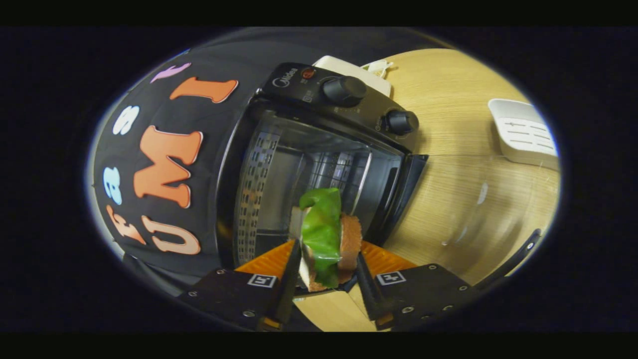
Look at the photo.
- Which is at a greater distance from the camera, the surface at (364, 122) or the sandwich located at (326, 239)?
= surface at (364, 122)
- Distance of the surface at (364, 122) relative to the sandwich located at (326, 239) in centimeters?
= 11.4
- Which one is less deep in the scene, the surface at (417, 181) or the surface at (206, 90)?
= surface at (417, 181)
